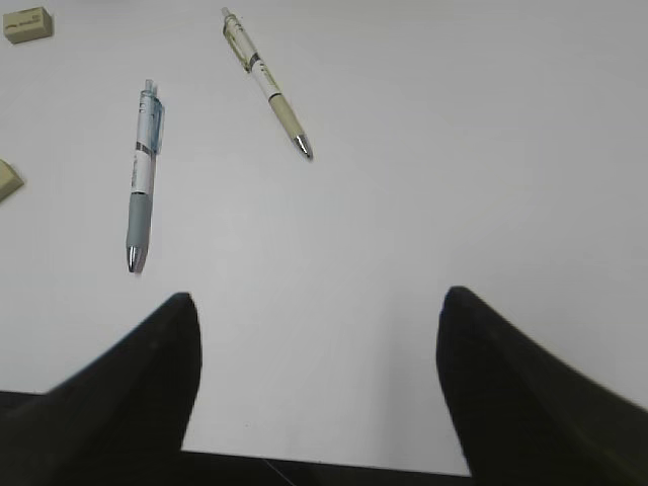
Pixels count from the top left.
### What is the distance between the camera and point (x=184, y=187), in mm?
350 mm.

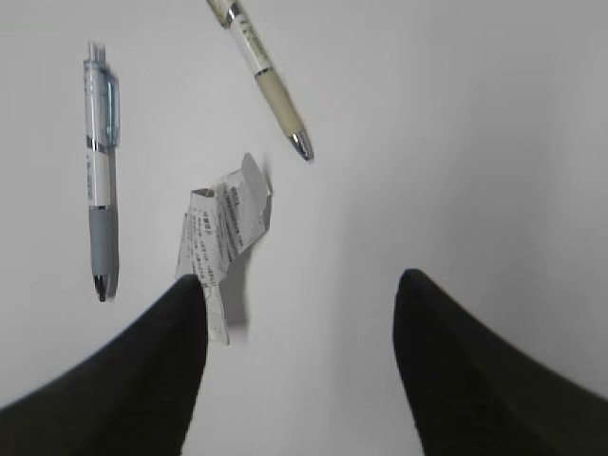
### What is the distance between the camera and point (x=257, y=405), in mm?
271 mm.

